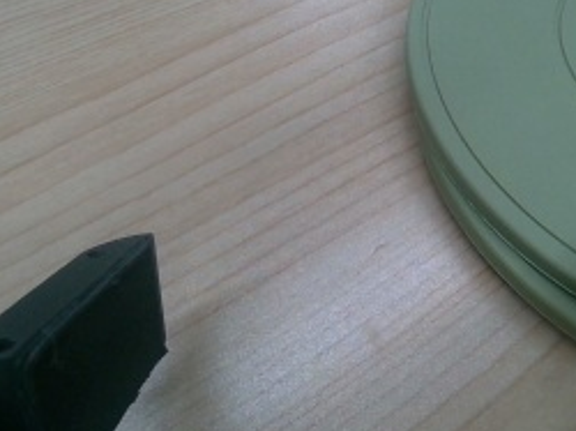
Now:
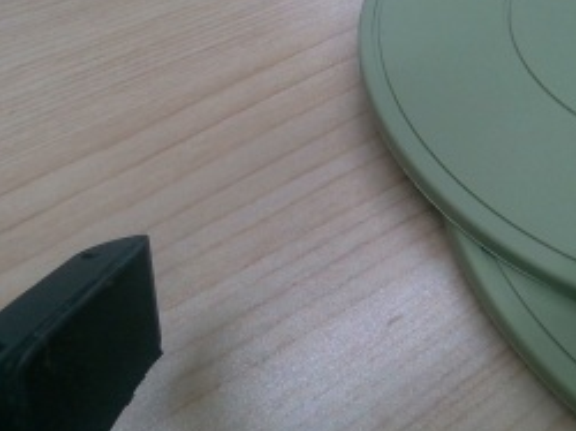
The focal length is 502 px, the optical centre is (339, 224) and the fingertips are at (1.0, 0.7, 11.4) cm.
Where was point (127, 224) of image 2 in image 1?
[123, 170]
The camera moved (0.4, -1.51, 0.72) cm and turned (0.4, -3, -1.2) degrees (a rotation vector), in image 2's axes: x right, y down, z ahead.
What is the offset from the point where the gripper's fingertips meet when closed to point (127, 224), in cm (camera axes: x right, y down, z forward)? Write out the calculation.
Match in image 1: (123, 170)
Lens distortion: small
With the camera's turn undone = (123, 170) rotated by (-0.4, 3, 1.2) degrees = (155, 170)
Shift in y = 170 - 224 = -54 px
Pixels from centre = 170 - 224 = -54 px
Depth = (focal length * move down - pixels from centre * move ahead) / shift = (502 * (-1.51) - (-54) * 0.72) / (-54) = (-758.02 - (-38.88)) / (-54) = -719.14 / (-54) = 13.3 cm
Right of the camera = (x - centre x) * depth / focal length = (127 - 339) * 13.3 / 502 = -5.6 cm
Down from the camera = (y - centre y) * depth / focal length = (224 - 224) * 13.3 / 502 = 0.0 cm
From the fingertips = (right, down, depth) - fingertips = (-5.6, 0.0, 13.3) - (1.0, 0.7, 11.4) = (-6.6, -0.7, 1.9) cm
Would the fingertips close on that exact spot? no
